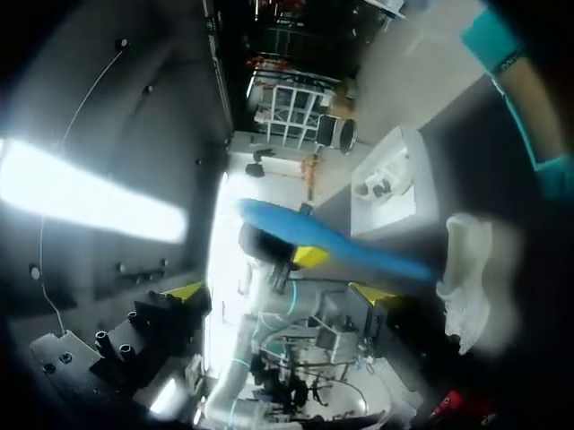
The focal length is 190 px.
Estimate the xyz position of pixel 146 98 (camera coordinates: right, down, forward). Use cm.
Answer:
(-193.7, -171.8, 179.5)

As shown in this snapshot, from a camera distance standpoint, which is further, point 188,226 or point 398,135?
point 188,226

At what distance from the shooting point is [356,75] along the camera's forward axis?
8.415 ft

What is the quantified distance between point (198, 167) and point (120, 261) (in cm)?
314.8

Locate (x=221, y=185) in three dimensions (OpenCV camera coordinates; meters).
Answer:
(-1.606, -0.840, 4.842)

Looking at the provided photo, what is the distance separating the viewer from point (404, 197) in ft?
1.74

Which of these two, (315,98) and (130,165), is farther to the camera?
(315,98)

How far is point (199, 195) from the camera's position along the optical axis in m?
4.76

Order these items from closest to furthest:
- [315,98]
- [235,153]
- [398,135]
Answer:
[398,135]
[315,98]
[235,153]

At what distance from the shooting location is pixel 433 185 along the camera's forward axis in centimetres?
38.9

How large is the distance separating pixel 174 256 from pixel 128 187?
94.19 inches

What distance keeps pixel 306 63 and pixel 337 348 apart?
447.1 centimetres

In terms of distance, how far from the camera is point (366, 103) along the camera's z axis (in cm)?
227.9

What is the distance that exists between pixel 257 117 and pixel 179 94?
6.186 feet

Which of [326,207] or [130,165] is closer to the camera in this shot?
[326,207]

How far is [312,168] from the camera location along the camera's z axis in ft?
15.99

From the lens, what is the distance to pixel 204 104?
3293 mm

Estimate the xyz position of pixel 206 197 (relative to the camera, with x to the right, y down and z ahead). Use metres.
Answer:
(-2.005, -0.535, 4.816)

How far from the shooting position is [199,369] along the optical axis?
11.475 feet

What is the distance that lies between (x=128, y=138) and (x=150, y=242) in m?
2.02

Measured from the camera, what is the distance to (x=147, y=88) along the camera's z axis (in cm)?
170.4

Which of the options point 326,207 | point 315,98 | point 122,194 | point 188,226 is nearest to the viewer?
point 326,207

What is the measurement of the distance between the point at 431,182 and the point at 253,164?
15.778 feet
